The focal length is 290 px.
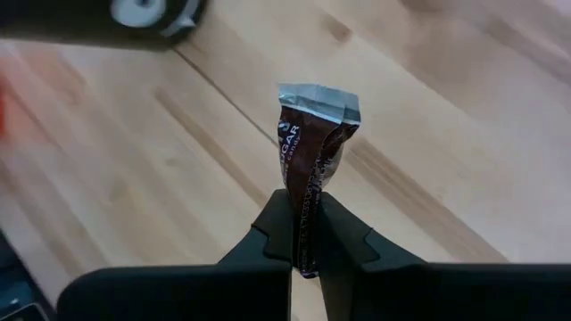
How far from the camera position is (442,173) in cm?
16.0

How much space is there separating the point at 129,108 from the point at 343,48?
0.641 feet

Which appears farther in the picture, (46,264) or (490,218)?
(46,264)

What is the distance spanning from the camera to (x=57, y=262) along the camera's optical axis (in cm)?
34.5

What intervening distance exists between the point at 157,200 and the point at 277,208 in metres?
0.204

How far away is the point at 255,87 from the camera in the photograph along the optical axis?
0.203m

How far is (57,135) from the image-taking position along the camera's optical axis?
1.029 feet

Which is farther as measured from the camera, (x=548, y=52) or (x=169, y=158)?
(x=169, y=158)

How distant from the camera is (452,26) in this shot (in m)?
0.150

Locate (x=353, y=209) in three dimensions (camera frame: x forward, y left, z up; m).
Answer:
(0.184, -0.044, -0.032)

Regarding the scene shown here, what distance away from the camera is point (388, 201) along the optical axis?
0.572 ft

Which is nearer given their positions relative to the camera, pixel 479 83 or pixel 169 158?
pixel 479 83

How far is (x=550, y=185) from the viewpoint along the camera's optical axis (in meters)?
0.141

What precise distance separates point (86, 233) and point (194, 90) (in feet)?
0.703

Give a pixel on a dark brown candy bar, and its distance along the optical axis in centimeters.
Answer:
(311, 146), 8.8 centimeters

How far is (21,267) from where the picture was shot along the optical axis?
0.381 m

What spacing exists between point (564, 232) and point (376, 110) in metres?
0.109

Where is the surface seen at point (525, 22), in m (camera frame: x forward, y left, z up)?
(0.138, -0.115, 0.065)
